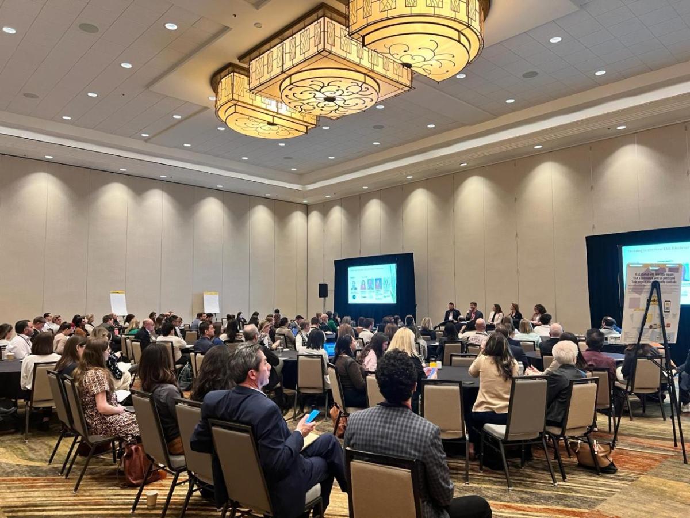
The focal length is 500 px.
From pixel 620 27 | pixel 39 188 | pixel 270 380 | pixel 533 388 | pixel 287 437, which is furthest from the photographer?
pixel 39 188

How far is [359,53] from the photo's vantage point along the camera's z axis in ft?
24.4

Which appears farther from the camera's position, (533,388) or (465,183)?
(465,183)

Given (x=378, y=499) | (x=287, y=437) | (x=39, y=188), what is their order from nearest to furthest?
(x=378, y=499) < (x=287, y=437) < (x=39, y=188)

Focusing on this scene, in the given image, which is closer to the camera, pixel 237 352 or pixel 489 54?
pixel 237 352

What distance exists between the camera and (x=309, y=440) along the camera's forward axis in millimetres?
3148

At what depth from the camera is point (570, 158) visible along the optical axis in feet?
40.5

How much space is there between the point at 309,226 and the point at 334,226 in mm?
1484

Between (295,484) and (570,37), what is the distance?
8562 millimetres

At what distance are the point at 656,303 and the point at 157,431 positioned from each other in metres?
4.69

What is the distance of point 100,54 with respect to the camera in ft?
29.6

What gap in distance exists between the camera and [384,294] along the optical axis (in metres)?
16.2

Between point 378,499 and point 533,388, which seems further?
point 533,388

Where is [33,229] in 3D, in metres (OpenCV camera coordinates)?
(-8.47, -0.79, 13.60)

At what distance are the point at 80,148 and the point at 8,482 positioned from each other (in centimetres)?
1113

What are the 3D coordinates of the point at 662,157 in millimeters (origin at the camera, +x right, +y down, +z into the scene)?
(6866, -2185, 10820)

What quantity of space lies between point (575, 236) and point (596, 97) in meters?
3.29

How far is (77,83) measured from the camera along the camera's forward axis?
33.8 feet

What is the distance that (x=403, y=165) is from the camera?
15.0 m

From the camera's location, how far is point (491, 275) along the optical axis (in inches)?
542

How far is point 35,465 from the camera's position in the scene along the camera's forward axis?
15.7 feet

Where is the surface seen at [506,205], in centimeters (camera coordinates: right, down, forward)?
(437, -144, 1355)

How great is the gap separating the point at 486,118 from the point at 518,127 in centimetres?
84
